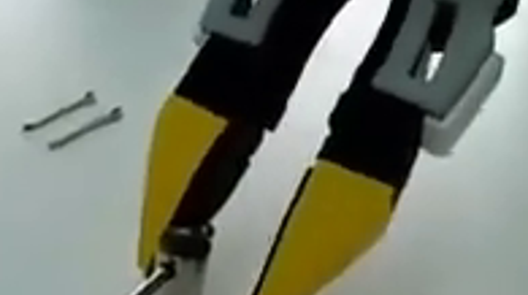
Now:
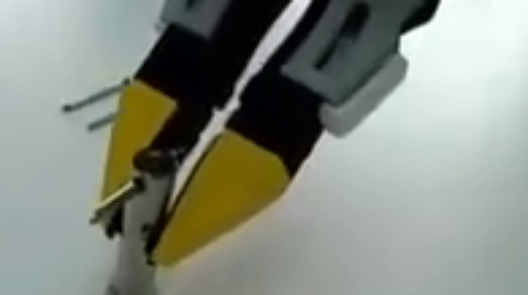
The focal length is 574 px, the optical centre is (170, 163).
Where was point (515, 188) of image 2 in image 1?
[502, 181]
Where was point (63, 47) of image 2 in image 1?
[32, 60]
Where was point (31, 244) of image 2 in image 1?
out of view
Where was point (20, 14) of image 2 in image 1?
out of view
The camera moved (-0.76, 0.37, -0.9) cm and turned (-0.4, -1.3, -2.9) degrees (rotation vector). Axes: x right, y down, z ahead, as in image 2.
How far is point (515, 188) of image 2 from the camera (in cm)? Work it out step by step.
Match in image 1: (502, 181)
Lens distortion: too large to triangulate
Depth ≈ 31.1 cm
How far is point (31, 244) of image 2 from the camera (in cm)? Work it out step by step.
Match in image 1: out of view, so can't triangulate
Depth ≈ 22.2 cm
